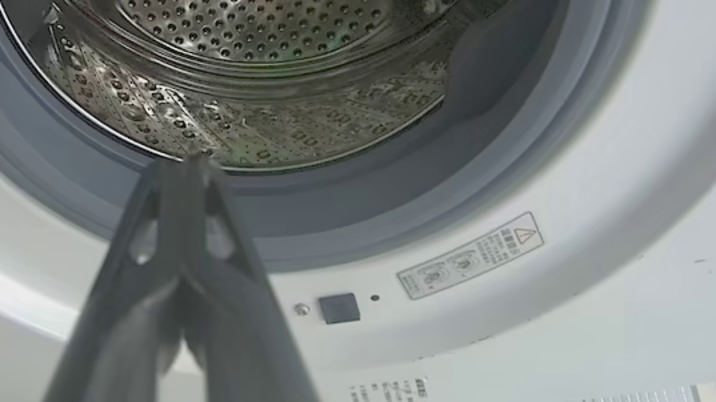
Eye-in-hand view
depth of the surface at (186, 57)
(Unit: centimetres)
72.0 cm
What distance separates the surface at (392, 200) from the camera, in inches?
15.2 in
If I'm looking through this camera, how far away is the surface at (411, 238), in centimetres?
39.2 cm
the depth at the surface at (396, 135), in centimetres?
42.5 cm
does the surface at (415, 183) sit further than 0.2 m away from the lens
yep
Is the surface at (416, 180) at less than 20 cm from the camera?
nope
